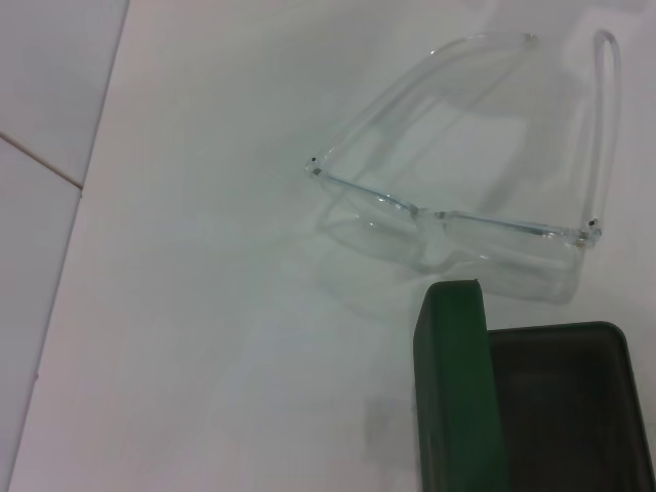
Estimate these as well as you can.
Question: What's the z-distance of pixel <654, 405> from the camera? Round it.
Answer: 25 cm

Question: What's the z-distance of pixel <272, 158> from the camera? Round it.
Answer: 39 cm

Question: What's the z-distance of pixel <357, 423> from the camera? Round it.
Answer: 30 cm

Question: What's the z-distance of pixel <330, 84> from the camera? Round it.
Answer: 40 cm

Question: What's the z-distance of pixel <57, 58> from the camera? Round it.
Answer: 45 cm

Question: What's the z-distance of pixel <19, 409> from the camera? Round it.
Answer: 39 cm

